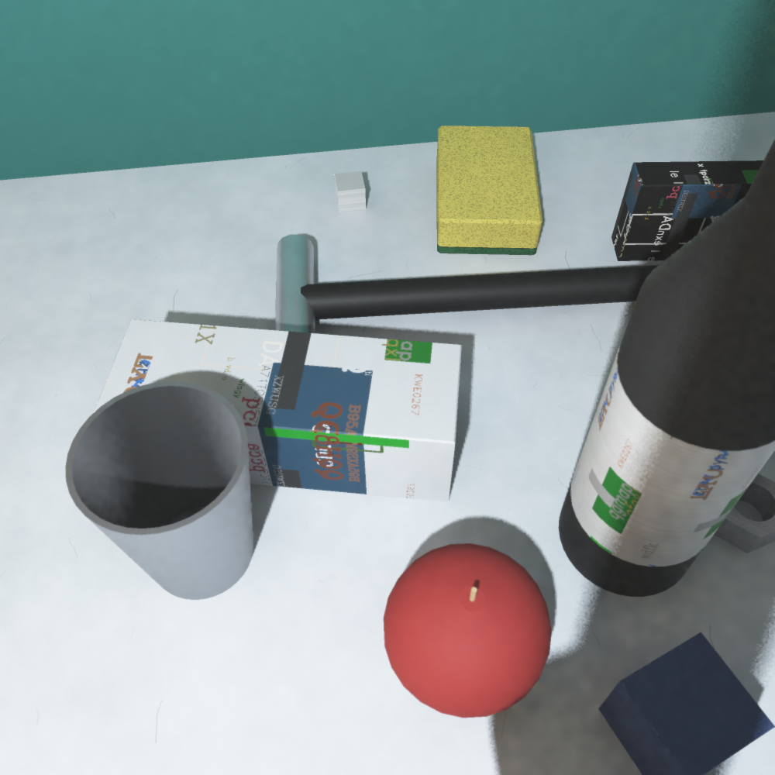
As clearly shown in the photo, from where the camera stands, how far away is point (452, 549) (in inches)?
14.91

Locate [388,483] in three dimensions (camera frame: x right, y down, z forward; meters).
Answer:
(0.001, 0.055, 0.455)

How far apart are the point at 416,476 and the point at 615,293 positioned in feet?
0.678

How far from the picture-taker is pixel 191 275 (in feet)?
1.904

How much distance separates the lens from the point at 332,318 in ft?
1.782

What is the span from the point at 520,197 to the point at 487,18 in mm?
355

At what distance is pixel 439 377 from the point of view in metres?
0.440

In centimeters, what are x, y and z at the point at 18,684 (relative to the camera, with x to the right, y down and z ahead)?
(-19.0, 15.3, 40.5)

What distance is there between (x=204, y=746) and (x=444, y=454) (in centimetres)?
18.9

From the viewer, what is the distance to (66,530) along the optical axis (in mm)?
457

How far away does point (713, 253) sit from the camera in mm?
273

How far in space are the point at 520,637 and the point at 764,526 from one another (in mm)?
174

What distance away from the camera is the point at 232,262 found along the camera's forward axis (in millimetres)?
588

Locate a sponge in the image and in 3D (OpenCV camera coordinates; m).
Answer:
[487,191], at (0.074, -0.146, 0.584)

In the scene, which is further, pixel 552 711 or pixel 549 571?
pixel 549 571

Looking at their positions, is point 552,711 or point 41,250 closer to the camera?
point 552,711

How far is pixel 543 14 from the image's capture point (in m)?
0.835

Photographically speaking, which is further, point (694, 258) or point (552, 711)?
point (552, 711)
